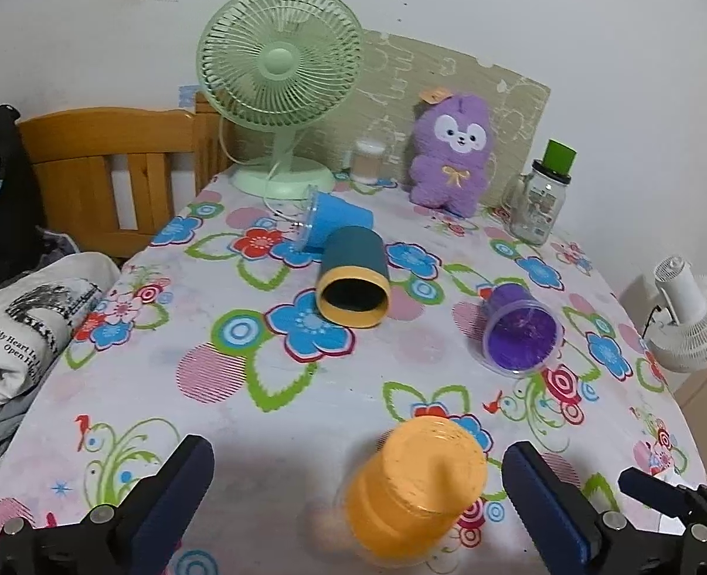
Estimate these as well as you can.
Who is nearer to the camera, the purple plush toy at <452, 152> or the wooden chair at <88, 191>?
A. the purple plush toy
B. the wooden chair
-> A
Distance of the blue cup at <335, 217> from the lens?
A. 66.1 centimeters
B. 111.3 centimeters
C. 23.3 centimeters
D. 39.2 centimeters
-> D
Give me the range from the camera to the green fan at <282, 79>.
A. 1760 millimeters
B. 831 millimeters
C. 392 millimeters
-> C
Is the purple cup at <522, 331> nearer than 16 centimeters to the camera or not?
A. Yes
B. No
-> B
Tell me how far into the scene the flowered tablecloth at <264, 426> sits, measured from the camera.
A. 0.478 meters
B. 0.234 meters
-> B
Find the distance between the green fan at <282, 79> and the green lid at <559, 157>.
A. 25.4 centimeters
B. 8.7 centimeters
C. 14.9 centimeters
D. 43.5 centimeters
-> D
